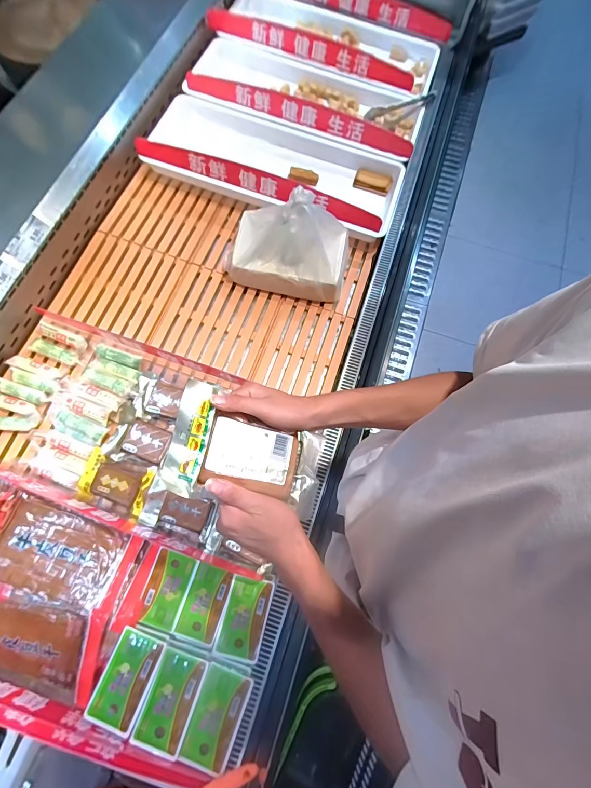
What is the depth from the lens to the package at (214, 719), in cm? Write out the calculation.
Edge pixels: (232, 669), (199, 769)
Physical size across the line of sight ≈ 19.0 cm
Apparent size = √((232 − 199)² + (769 − 669)²) = 105 px
Focal length ≈ 340 px
Distance = focal length × physical size / apparent size = 340 × 19.0 / 105 = 61.5 cm
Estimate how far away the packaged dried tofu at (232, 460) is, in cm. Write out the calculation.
Edge pixels: (169, 446), (317, 488)
Physical size across the line of sight ≈ 17.9 cm
Apparent size = √((317 − 169)² + (488 − 446)²) = 154 px
Distance = focal length × physical size / apparent size = 340 × 17.9 / 154 = 39.5 cm
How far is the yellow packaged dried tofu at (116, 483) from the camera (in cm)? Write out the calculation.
Edge pixels: (84, 469), (147, 494)
Physical size across the line of sight ≈ 15.4 cm
Apparent size = √((147 − 84)² + (494 − 469)²) = 68 px
Distance = focal length × physical size / apparent size = 340 × 15.4 / 68 = 77.0 cm
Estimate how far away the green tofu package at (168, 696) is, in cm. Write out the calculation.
Edge pixels: (186, 653), (151, 752)
Physical size across the line of sight ≈ 19.2 cm
Apparent size = √((186 − 151)² + (752 − 653)²) = 105 px
Distance = focal length × physical size / apparent size = 340 × 19.2 / 105 = 62.2 cm
